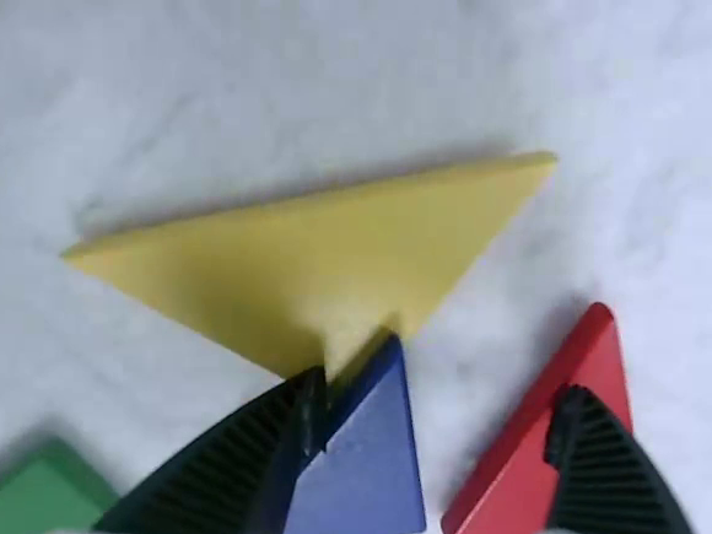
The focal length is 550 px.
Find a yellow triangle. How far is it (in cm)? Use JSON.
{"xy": [294, 281], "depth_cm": 10.6}
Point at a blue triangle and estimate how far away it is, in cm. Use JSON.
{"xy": [359, 494], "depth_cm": 11.8}
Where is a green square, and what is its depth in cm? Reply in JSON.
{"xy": [53, 491], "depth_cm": 12.4}
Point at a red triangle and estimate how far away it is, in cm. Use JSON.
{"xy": [499, 512], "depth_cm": 12.7}
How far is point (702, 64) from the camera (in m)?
0.10
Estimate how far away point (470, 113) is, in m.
0.10
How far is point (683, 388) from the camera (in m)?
0.12
